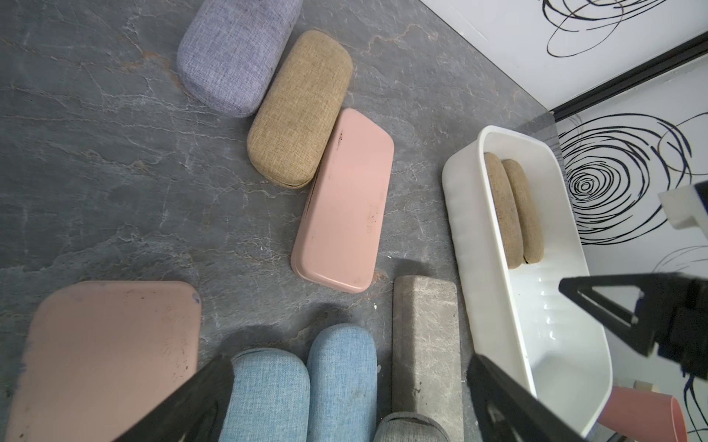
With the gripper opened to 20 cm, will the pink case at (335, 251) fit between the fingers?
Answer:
Yes
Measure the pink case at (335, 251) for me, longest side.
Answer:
16.1 cm
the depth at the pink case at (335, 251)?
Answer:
20.4 cm
